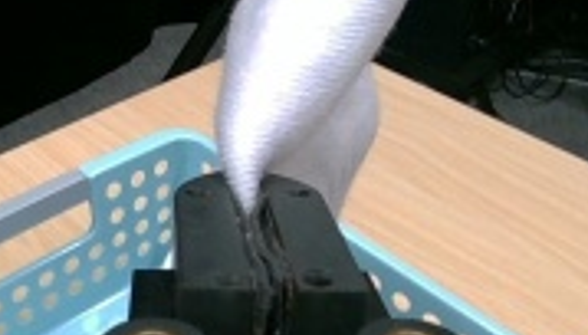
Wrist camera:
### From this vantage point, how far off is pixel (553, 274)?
0.437 m

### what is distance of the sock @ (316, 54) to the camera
0.116 m

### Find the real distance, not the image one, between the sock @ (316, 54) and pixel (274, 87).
0.008 m

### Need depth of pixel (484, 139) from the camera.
0.543 m

